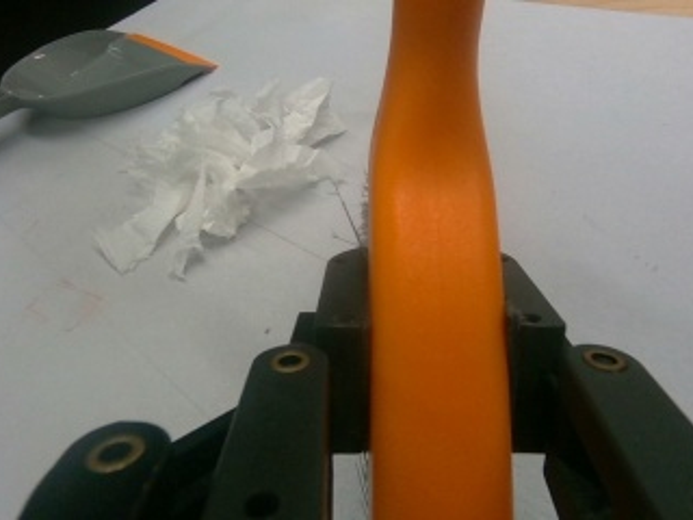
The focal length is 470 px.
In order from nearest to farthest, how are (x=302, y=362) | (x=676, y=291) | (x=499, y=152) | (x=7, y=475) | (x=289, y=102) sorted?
(x=302, y=362) < (x=676, y=291) < (x=7, y=475) < (x=499, y=152) < (x=289, y=102)

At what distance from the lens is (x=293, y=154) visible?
0.283 metres

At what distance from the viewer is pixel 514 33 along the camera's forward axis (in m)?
0.353

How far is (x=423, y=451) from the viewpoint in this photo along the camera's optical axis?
0.236ft

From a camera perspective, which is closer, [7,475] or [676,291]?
[676,291]

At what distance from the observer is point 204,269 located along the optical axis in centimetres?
26.5

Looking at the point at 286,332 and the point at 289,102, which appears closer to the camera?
the point at 286,332

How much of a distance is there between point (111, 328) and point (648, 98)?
13.07 inches

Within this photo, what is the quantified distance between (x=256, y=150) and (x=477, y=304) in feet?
0.734

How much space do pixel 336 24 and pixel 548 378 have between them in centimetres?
43.2

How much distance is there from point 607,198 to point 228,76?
0.327 metres

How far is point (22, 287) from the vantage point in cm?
29.4

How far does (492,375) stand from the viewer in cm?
7.5

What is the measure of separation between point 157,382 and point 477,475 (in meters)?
0.189

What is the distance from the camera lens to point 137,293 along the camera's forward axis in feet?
0.873

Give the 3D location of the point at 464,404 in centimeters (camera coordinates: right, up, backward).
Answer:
(1.9, -2.3, -7.3)

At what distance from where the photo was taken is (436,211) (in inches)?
3.33

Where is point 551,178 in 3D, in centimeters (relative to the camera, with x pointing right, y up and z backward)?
(11.1, 4.4, -24.7)

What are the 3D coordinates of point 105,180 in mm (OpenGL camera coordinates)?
(-175, 58, -351)

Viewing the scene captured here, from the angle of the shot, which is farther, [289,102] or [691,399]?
[289,102]

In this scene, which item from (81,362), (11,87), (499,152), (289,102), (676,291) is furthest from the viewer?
(11,87)

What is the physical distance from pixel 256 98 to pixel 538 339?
0.887 ft

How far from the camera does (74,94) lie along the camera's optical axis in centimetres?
39.6
